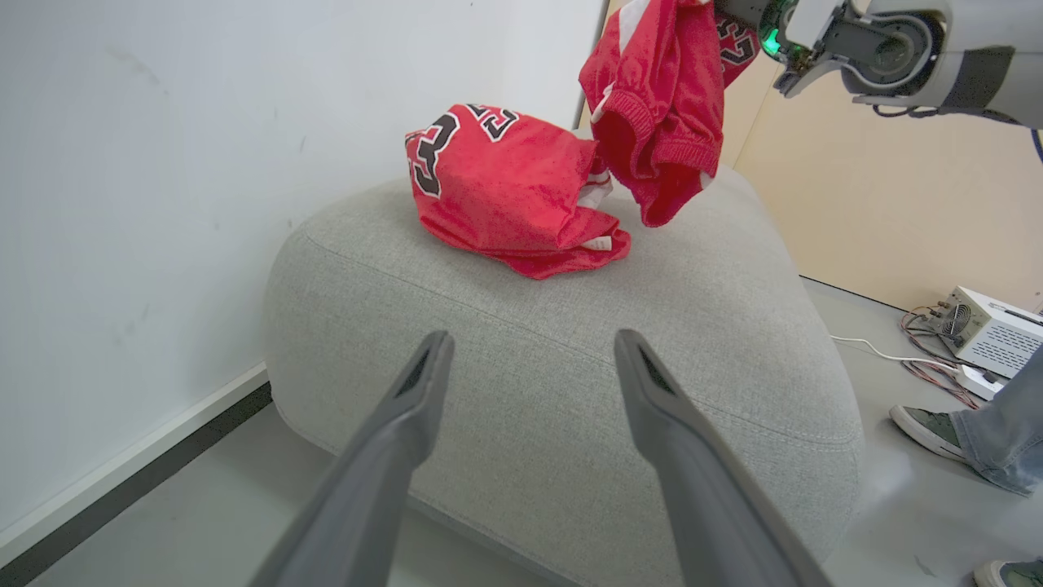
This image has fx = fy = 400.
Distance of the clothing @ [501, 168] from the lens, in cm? 32.0
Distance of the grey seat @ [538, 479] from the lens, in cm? 31.5
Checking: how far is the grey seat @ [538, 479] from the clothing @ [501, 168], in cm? 25.1
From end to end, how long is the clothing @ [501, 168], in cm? 21.2
